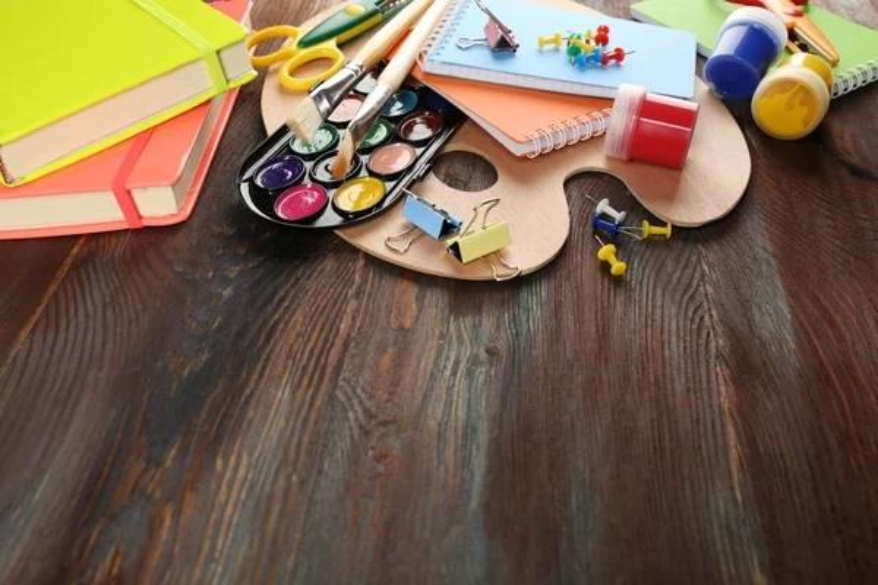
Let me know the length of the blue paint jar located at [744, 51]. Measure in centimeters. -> 6.3 centimeters
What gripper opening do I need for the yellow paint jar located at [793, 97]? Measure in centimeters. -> 4.4 centimeters
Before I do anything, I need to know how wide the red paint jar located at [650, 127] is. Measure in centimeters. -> 4.0 centimeters
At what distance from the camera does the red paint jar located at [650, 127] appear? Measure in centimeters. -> 72.5 centimeters
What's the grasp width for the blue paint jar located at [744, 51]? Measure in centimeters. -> 3.7 centimeters
